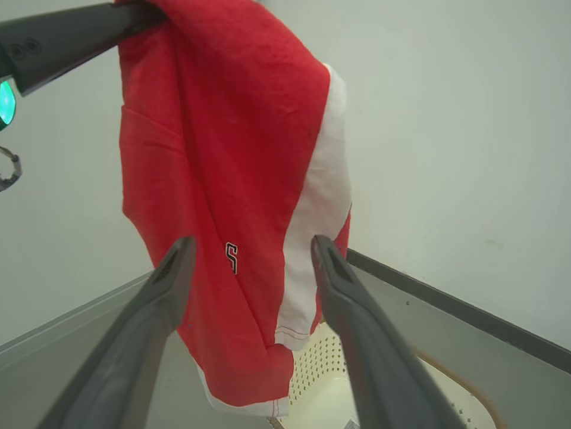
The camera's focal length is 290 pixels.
Does the camera see pixel column 433, row 332 at a greater distance than pixel column 408, row 50?
A: Yes B: No
Answer: A
distance camera pixel column 350, row 19
A: 42.3 cm B: 64.5 cm
Answer: B
Where along the depth axis is pixel column 176, row 266, counting from the camera?
A: 4.2 cm B: 2.8 cm C: 9.5 cm D: 6.4 cm
Answer: C
Checking: how far is pixel column 285, row 207 from my camera right now?
A: 17.5 cm B: 31.9 cm C: 58.2 cm
Answer: A
i need the depth for pixel column 35, row 298
A: 18.9 cm B: 10.3 cm C: 34.7 cm D: 63.7 cm
Answer: D
